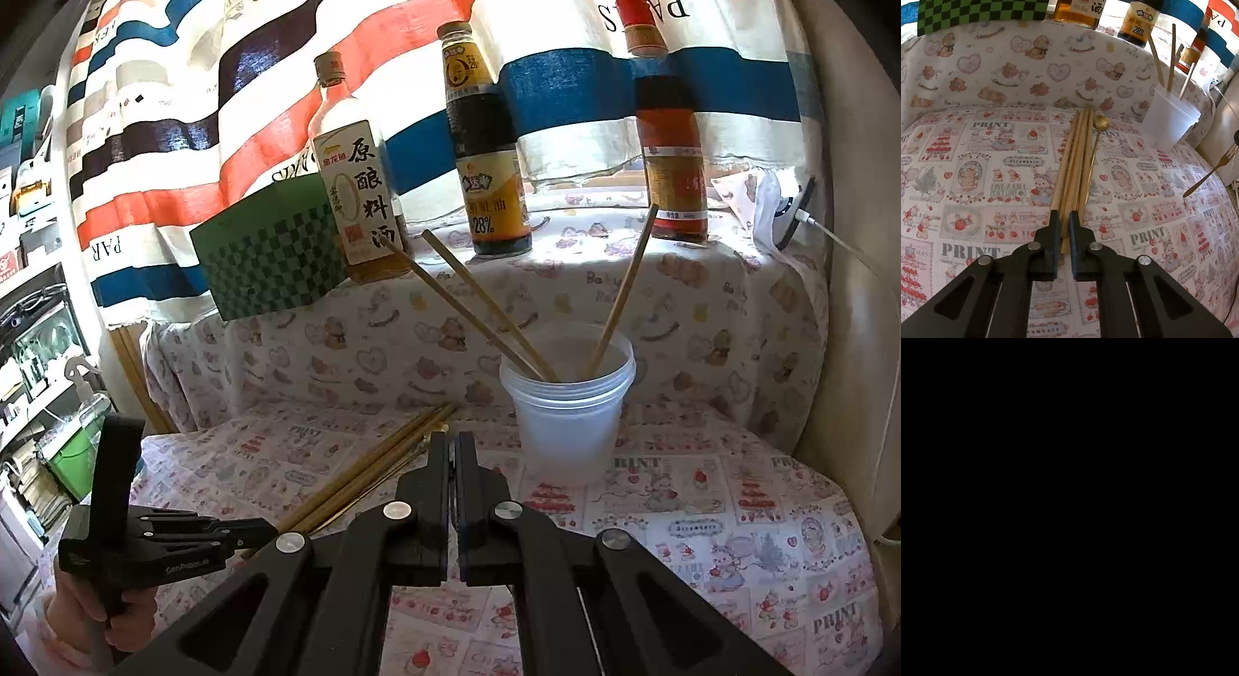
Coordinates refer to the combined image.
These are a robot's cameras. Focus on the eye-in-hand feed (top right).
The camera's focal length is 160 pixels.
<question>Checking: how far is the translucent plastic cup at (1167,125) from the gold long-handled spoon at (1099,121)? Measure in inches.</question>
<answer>~4.6 inches.</answer>
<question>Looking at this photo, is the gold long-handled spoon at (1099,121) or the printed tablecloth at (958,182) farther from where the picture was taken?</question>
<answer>The gold long-handled spoon.</answer>
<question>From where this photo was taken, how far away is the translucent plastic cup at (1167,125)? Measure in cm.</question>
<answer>~22.6 centimetres.</answer>
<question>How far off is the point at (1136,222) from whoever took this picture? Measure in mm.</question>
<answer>~157 millimetres.</answer>
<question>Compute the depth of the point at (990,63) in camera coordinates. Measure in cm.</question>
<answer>~16.6 centimetres.</answer>
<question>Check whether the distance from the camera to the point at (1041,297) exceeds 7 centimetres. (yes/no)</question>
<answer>Yes.</answer>
